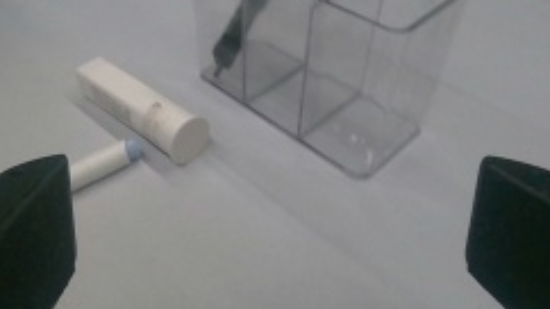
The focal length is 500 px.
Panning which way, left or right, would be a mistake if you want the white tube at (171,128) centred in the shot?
Right
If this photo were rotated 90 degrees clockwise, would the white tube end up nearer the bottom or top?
Top
